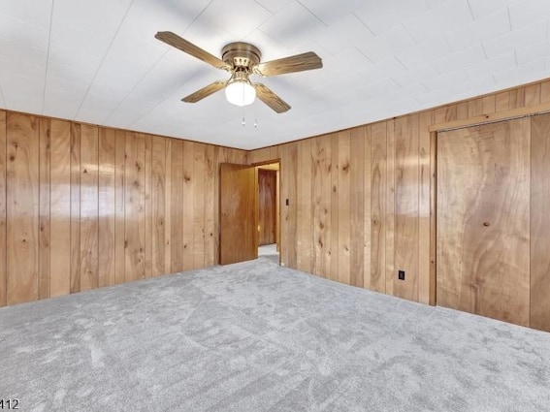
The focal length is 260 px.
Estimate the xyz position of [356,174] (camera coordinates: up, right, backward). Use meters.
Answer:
(0.47, 1.21, -3.82)

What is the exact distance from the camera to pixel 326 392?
1.66 m

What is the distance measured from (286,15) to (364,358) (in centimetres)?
244

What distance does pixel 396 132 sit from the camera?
11.1 ft

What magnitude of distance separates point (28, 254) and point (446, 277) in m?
5.12

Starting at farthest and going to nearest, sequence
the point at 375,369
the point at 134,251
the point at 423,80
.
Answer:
the point at 134,251, the point at 423,80, the point at 375,369

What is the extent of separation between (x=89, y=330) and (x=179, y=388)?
4.47 ft

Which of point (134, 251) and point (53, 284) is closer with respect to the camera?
point (53, 284)

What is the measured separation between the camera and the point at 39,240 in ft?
11.0

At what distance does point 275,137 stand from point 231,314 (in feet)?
9.53

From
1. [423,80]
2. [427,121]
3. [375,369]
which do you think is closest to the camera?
[375,369]

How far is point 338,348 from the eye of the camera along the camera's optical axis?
7.04ft

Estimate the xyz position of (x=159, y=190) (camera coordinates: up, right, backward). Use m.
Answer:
(0.26, -1.94, -4.36)

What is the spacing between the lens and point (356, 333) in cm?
238

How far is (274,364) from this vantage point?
1.95 meters

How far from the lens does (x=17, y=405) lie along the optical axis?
156 centimetres

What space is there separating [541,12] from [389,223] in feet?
7.86

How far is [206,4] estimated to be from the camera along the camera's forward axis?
1.43 meters

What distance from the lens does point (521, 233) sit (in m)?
2.52

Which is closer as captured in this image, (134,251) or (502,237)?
(502,237)

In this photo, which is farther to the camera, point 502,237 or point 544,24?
point 502,237

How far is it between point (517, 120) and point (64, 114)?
5147mm

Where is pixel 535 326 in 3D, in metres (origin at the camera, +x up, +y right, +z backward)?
(-1.15, 2.49, -2.44)
